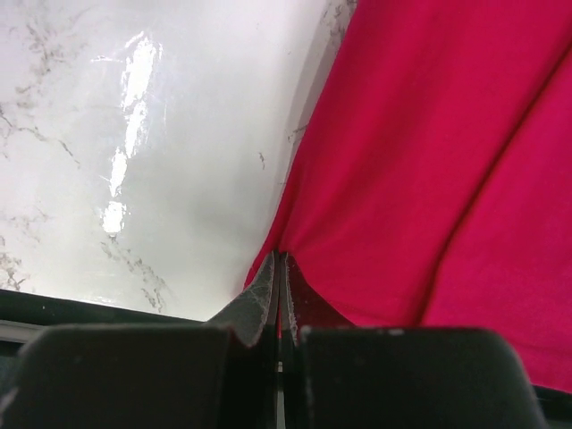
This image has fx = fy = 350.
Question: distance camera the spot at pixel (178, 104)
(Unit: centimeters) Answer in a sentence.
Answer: The spot at pixel (178, 104) appears at a camera distance of 12.7 cm.

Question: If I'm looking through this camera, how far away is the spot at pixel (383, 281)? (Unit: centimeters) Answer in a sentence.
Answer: The spot at pixel (383, 281) sits 16.2 cm from the camera.

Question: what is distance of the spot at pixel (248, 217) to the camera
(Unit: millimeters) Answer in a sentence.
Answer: Looking through the camera, the spot at pixel (248, 217) is about 147 mm away.

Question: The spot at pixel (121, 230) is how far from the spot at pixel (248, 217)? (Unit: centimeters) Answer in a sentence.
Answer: Measured in 3D, the distance from the spot at pixel (248, 217) to the spot at pixel (121, 230) is 5.1 cm.

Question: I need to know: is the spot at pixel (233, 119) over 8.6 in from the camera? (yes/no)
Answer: No.

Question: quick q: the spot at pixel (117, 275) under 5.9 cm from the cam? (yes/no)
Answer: No.

